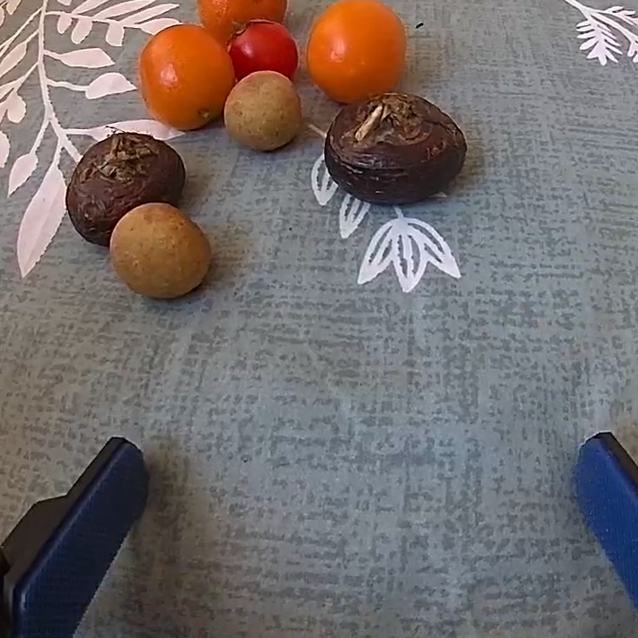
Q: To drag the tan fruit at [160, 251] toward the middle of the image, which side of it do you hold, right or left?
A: right
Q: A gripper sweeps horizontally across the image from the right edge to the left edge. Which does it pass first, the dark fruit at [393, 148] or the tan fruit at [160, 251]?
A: the dark fruit
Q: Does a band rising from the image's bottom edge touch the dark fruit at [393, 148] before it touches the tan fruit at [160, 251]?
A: no
